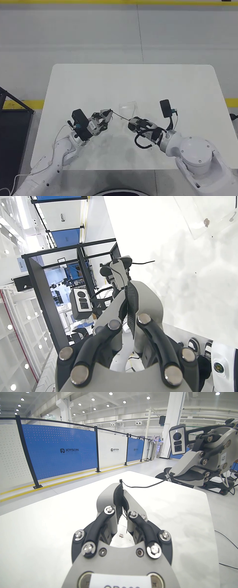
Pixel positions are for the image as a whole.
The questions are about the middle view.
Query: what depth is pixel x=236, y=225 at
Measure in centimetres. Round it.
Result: Looks like 16 centimetres.
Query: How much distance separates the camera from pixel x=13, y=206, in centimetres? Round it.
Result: The camera is 397 centimetres from pixel x=13, y=206.
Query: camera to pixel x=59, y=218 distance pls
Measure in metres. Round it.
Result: That's 3.10 metres.
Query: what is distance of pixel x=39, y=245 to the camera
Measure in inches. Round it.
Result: The camera is 183 inches from pixel x=39, y=245.
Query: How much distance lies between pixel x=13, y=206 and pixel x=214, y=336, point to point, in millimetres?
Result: My estimate is 6018 millimetres.
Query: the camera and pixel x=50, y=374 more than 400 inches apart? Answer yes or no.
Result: no
